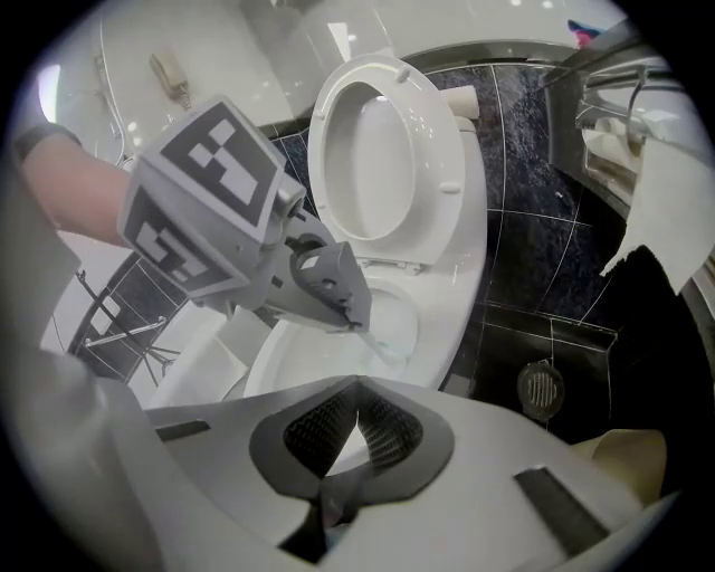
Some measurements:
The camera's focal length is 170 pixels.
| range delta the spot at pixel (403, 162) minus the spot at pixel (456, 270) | -71 millimeters |
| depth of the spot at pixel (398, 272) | 387 millimeters |
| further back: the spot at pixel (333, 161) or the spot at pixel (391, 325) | the spot at pixel (391, 325) |
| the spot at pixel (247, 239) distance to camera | 65 millimeters |
